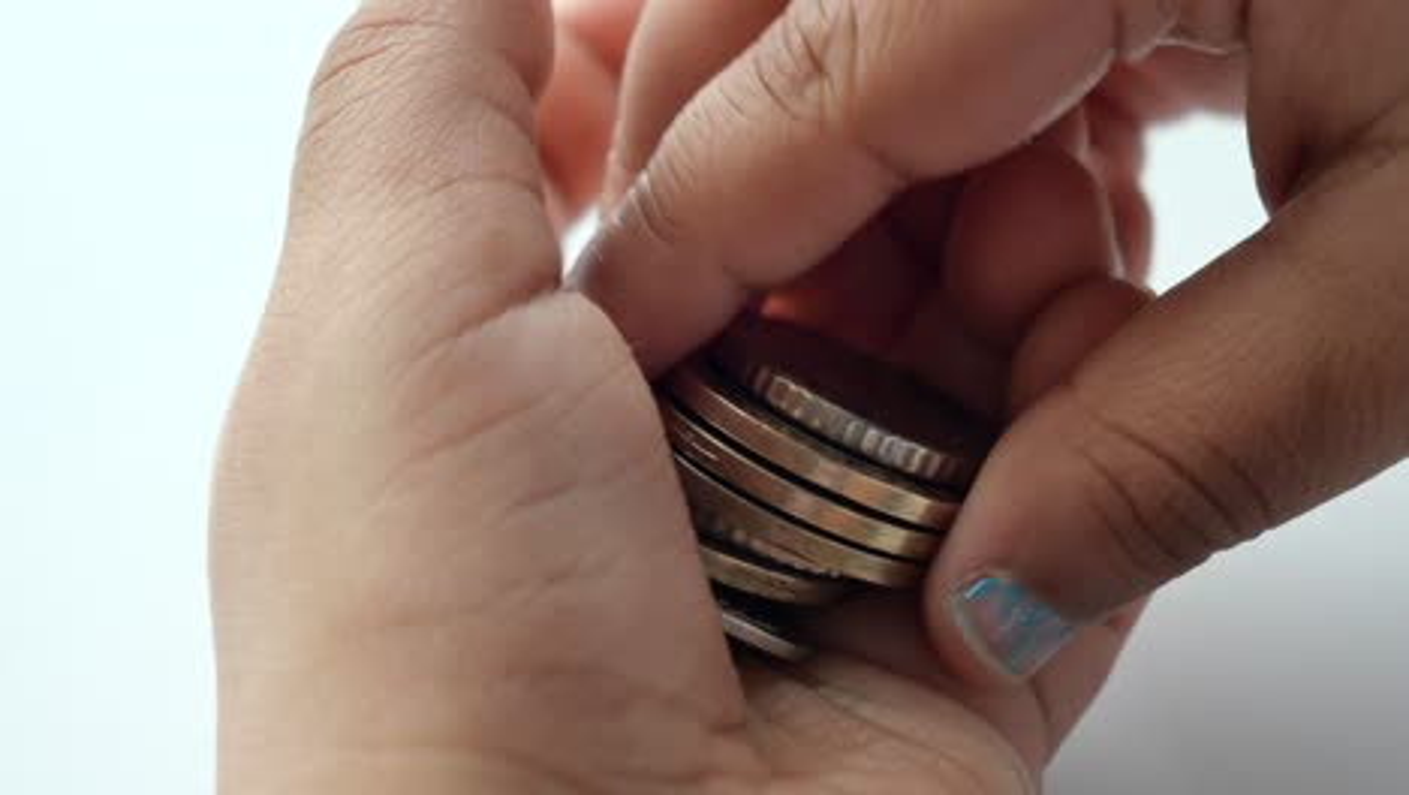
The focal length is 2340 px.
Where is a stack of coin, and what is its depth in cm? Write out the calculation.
Position in the image: (811, 474)
Edges: (721, 338), (886, 585)
Size in pixels = √((886 - 721)² + (585 - 338)²) = 297 px
True size ≈ 2.1 cm
Depth = focal length × true size / size in pixels = 2340 × 2.1 / 297 = 16.5 cm
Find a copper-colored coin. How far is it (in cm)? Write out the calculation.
Position in the image: (805, 450)
Edges: (666, 377), (952, 522)
Size in pixels = √((952 - 666)² + (522 - 377)²) = 321 px
True size ≈ 2.2 cm
Depth = focal length × true size / size in pixels = 2340 × 2.2 / 321 = 16.0 cm
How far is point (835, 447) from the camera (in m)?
0.16
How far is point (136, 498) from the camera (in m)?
0.21
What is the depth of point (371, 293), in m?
0.16
